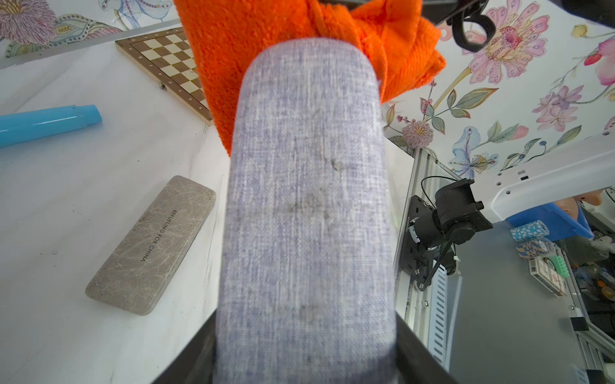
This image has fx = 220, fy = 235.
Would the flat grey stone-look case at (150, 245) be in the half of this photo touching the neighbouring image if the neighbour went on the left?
Yes.
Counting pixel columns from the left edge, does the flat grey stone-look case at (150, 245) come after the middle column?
No.
